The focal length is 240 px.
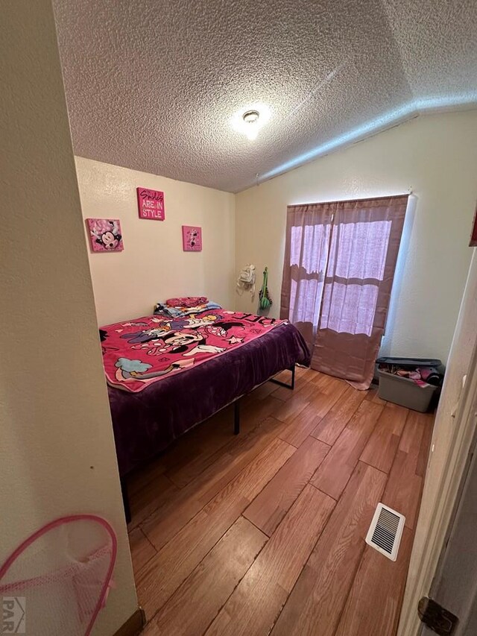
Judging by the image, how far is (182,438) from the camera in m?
1.85

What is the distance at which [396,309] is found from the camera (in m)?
2.41

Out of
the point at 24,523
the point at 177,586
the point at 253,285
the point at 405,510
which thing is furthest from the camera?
the point at 253,285

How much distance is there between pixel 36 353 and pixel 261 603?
1.31 meters

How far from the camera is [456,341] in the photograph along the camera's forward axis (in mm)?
1563

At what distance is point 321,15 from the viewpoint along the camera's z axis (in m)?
1.16

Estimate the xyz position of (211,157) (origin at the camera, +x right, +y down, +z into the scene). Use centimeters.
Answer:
(-28, -165, 246)

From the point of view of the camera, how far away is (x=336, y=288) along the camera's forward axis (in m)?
2.71

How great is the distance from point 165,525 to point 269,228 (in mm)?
3154

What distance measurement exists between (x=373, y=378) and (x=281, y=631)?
2183 mm

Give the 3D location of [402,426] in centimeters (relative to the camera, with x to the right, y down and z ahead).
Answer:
(137, 90, 198)

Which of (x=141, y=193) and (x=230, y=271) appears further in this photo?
(x=230, y=271)

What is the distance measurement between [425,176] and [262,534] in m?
2.95

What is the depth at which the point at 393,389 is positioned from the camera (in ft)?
7.43

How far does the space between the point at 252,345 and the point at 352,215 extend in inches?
70.0

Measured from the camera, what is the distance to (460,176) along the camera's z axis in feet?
6.43

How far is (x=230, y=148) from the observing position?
232 centimetres

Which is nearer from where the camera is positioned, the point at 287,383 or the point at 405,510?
the point at 405,510

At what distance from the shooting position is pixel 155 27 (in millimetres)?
1143

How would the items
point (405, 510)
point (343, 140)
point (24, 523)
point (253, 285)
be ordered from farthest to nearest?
1. point (253, 285)
2. point (343, 140)
3. point (405, 510)
4. point (24, 523)

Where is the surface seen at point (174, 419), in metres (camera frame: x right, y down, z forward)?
(-0.36, 0.57, 1.34)

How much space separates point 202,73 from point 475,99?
6.47ft
